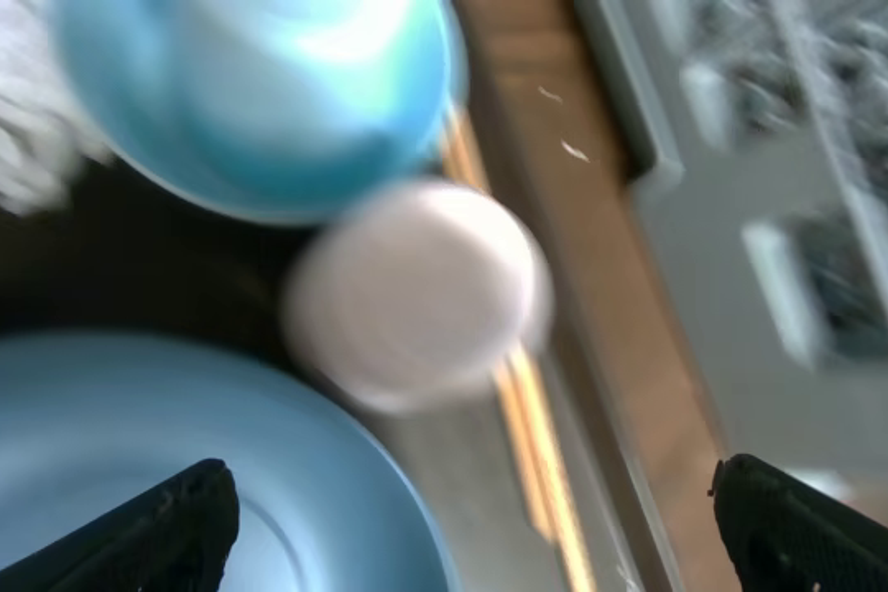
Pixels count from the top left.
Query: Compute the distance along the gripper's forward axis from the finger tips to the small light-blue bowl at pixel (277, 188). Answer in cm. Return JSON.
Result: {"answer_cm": 9.5}
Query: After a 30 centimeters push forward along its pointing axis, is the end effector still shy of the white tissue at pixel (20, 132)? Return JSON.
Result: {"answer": false}
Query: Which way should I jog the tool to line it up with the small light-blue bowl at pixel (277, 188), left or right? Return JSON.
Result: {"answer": "left"}
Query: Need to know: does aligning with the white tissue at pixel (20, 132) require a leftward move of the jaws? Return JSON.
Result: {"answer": true}
